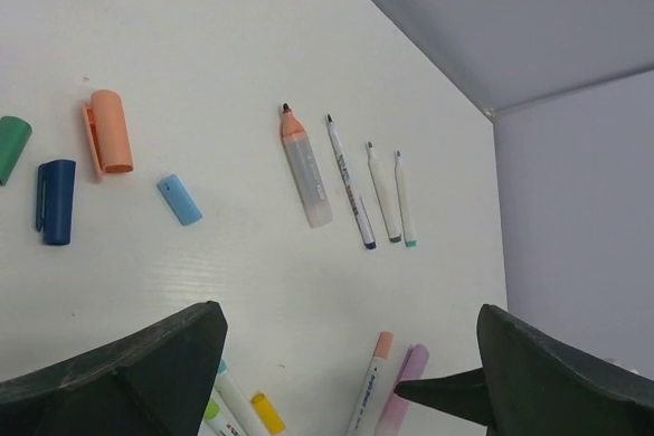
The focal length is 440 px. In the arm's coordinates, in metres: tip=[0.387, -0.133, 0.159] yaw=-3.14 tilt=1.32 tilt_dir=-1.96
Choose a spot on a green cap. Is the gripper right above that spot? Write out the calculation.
Green cap: pixel (16, 131)
Going straight down, the gripper lands at: (121, 327)
Gap right in the image ~ -0.064 m
Gap up in the image ~ 0.083 m
Image right, in the arm's axes = (cos(yaw), sin(yaw)) = (cos(-3.14), sin(-3.14)) = (-1.000, -0.002)
Image up, in the arm's axes = (-sin(yaw), cos(yaw)) = (0.002, -1.000)
Move = gap right * image right + gap up * image up = -0.064 * (-1.000, -0.002) + 0.083 * (0.002, -1.000) = (0.064, -0.083) m
Target = tip + move = (0.387, -0.133) + (0.064, -0.083) = (0.451, -0.216) m
Length of the move = sqrt(0.064**2 + (-0.083)**2) = 0.105 m
Lined up (within 0.02 m)? 0.105 >= 0.02, so no
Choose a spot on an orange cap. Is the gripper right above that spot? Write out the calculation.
Orange cap: pixel (103, 113)
Going straight down, the gripper lands at: (121, 327)
Gap right in the image ~ -0.033 m
Gap up in the image ~ 0.105 m
Image right, in the arm's axes = (cos(yaw), sin(yaw)) = (cos(-3.14), sin(-3.14)) = (-1.000, -0.002)
Image up, in the arm's axes = (-sin(yaw), cos(yaw)) = (0.002, -1.000)
Move = gap right * image right + gap up * image up = -0.033 * (-1.000, -0.002) + 0.105 * (0.002, -1.000) = (0.033, -0.105) m
Target = tip + move = (0.387, -0.133) + (0.033, -0.105) = (0.420, -0.238) m
Length of the move = sqrt(0.033**2 + (-0.105)**2) = 0.110 m
Lined up (within 0.02 m)? 0.110 >= 0.02, so no
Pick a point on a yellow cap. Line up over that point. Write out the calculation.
Yellow cap: pixel (264, 409)
Going straight down, the gripper lands at: (121, 327)
Gap right in the image ~ 0.104 m
Gap up in the image ~ -0.049 m
Image right, in the arm's axes = (cos(yaw), sin(yaw)) = (cos(-3.14), sin(-3.14)) = (-1.000, -0.002)
Image up, in the arm's axes = (-sin(yaw), cos(yaw)) = (0.002, -1.000)
Move = gap right * image right + gap up * image up = 0.104 * (-1.000, -0.002) + (-0.049) * (0.002, -1.000) = (-0.104, 0.049) m
Target = tip + move = (0.387, -0.133) + (-0.104, 0.049) = (0.283, -0.084) m
Length of the move = sqrt((-0.104)**2 + 0.049**2) = 0.115 m
Lined up to begin with (within 0.02 m)? 0.115 >= 0.02, so no
